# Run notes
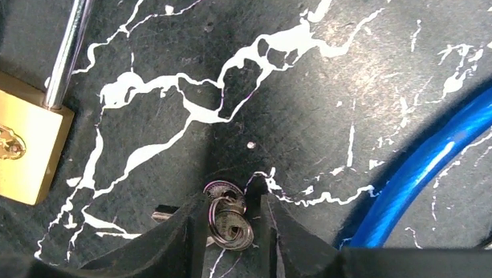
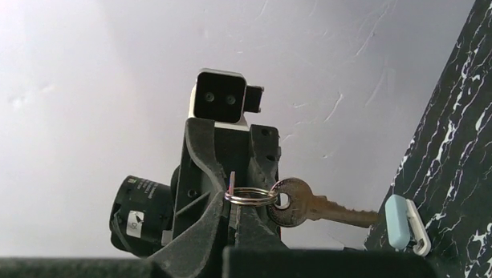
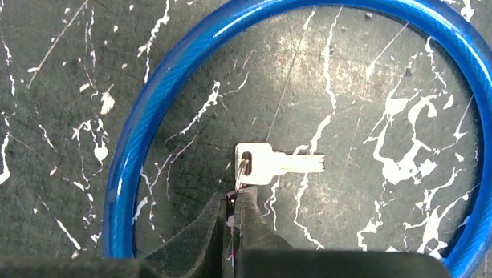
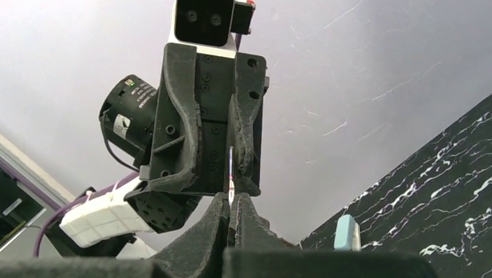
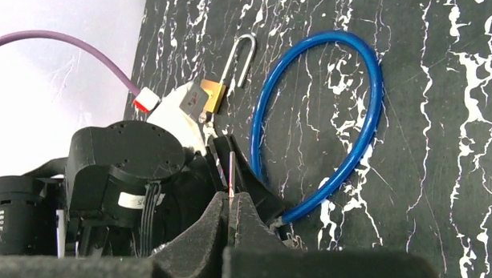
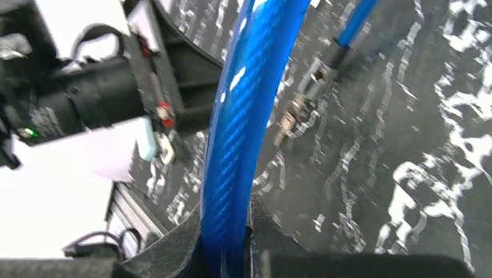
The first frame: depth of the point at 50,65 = 15 centimetres
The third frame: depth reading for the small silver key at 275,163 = 16 centimetres
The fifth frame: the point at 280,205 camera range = 39 centimetres
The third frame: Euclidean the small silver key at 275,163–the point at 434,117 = 7 centimetres
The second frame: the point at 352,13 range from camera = 62 centimetres
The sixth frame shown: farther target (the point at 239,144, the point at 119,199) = the point at 119,199
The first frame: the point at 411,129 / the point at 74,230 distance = 16 centimetres
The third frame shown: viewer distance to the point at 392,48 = 15 centimetres
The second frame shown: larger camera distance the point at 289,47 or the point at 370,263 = the point at 289,47
